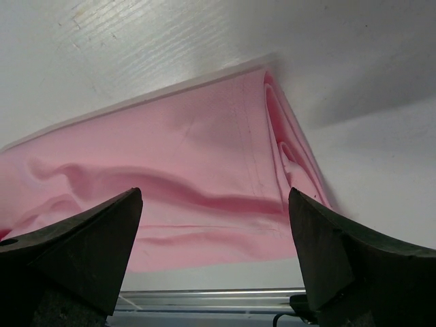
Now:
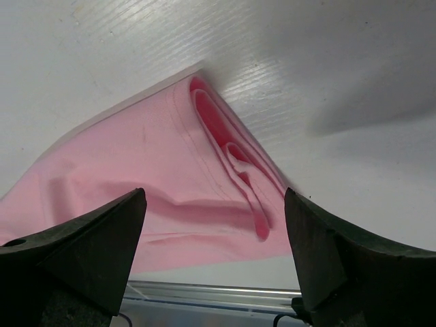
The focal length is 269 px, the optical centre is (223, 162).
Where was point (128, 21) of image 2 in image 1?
[132, 25]
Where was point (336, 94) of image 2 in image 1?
[337, 93]
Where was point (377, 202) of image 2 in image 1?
[374, 196]
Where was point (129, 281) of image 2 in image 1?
[122, 291]
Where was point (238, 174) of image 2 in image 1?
moved
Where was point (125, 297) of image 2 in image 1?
[117, 307]
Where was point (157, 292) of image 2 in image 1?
[151, 301]
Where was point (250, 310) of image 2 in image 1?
[247, 312]
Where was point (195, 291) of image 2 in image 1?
[192, 297]
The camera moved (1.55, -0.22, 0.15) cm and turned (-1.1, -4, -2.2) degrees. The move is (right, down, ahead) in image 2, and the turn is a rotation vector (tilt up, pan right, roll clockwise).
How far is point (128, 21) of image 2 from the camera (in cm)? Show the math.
Match in image 1: (132, 25)
Lens distortion: small
Corrected for the turn = (132, 25) rotated by (1.1, 4, 2.2) degrees = (157, 18)
Shift in x = 157 - 128 = 29 px
Pixels from centre = 157 - 223 = -66 px
Depth = (focal length * move right - pixels from centre * move ahead) / shift = (269 * 1.55 - (-66) * 0.15) / 29 = (416.95 - (-9.9)) / 29 = 426.85 / 29 = 14.7 cm
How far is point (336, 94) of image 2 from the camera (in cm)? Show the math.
Match in image 1: (337, 93)
Lens distortion: small
Corrected for the turn = (337, 93) rotated by (1.1, 4, 2.2) degrees = (363, 90)
Shift in x = 363 - 336 = 27 px
Pixels from centre = 363 - 223 = 140 px
Depth = (focal length * move right - pixels from centre * move ahead) / shift = (269 * 1.55 - 140 * 0.15) / 27 = (416.95 - 21) / 27 = 395.95 / 27 = 14.7 cm
